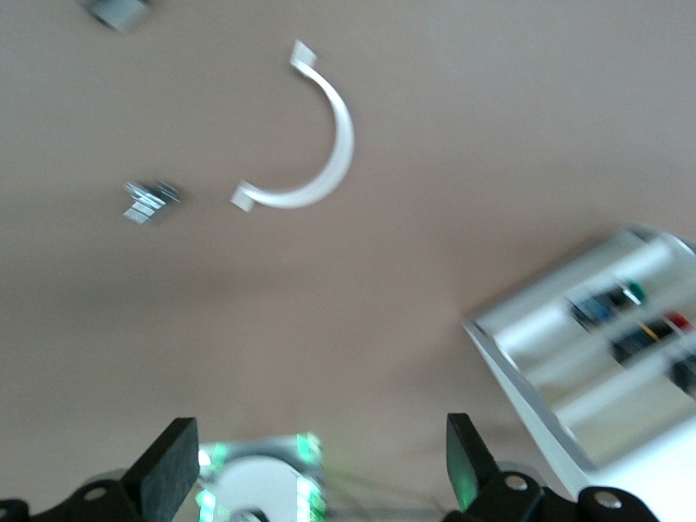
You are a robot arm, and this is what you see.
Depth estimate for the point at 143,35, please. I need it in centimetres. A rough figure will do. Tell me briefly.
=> It's 44 cm away.
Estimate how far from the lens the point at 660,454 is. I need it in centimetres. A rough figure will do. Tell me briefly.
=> It's roughly 36 cm from the lens.
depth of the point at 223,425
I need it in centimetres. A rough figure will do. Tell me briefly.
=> The camera is 64 cm from the point at 223,425.
